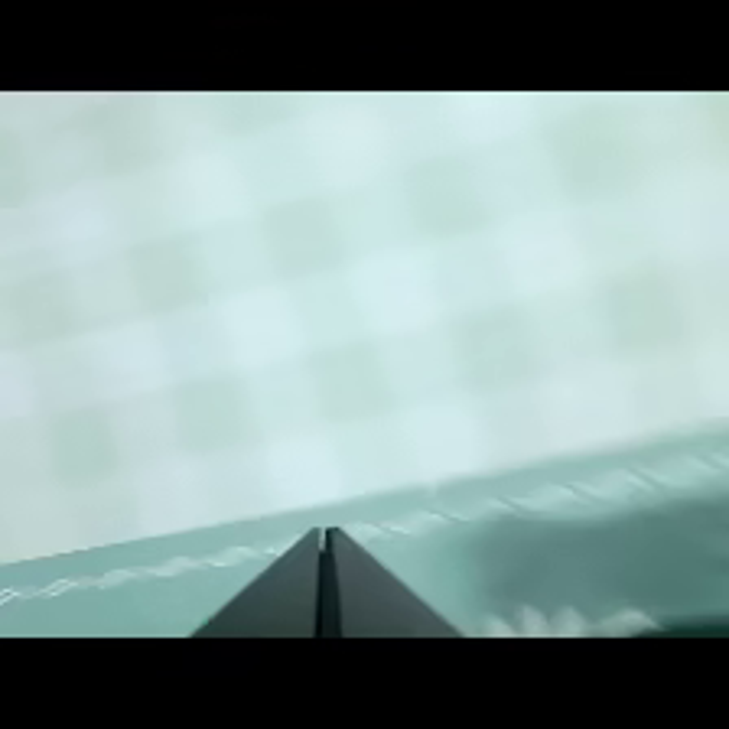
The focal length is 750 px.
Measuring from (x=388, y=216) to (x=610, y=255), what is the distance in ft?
0.398

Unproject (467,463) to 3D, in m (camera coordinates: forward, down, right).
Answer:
(0.418, 0.033, 0.084)

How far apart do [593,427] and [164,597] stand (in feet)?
0.862

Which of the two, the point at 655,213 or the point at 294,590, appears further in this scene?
the point at 655,213

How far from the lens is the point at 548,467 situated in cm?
41.3

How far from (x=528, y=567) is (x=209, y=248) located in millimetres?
255

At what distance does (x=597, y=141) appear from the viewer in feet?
1.314

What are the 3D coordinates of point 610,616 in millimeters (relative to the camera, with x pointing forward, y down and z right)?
(411, 117, 162)

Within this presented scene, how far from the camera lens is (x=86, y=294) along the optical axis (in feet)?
1.440

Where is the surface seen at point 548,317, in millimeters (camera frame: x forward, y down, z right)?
(409, -48, 127)

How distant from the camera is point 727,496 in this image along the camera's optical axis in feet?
1.318

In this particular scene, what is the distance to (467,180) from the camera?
0.411 metres

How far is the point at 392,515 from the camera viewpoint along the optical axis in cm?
42.4

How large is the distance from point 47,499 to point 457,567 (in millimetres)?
243

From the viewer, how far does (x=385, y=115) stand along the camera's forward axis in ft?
1.358

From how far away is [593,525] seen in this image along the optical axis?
411 millimetres

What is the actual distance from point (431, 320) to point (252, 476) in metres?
0.136

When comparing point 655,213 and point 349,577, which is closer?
point 349,577

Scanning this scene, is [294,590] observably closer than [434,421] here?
Yes

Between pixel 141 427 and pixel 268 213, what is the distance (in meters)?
0.145

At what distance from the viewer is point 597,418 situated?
40.8 cm
